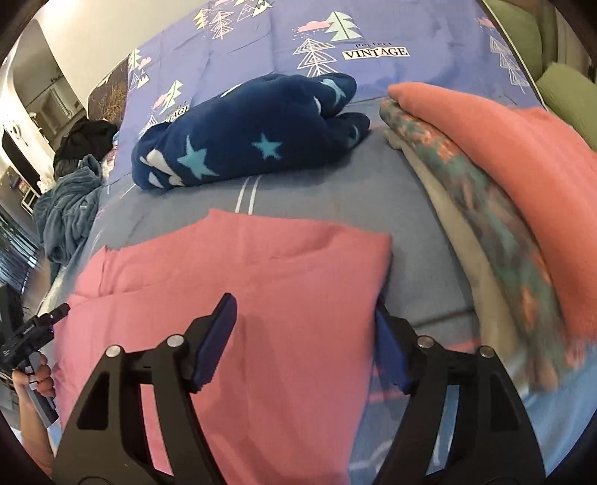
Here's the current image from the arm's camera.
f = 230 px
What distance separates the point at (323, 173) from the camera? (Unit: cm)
~19.5cm
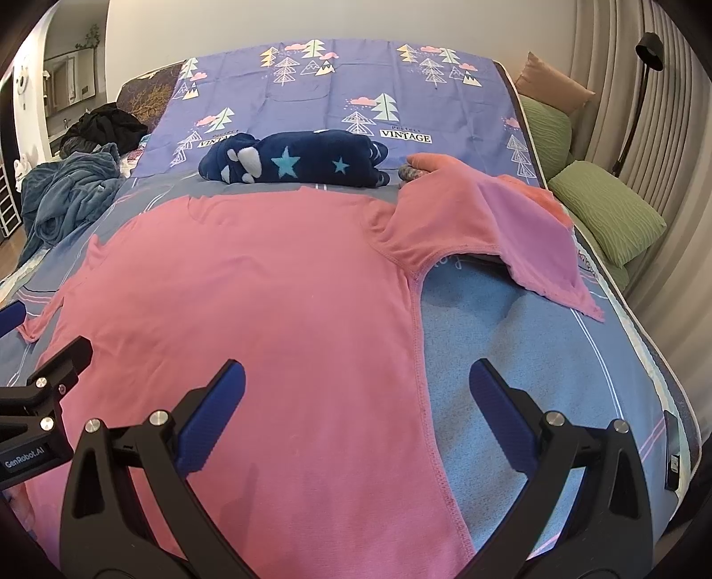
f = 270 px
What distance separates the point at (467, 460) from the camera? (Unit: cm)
~13.0cm
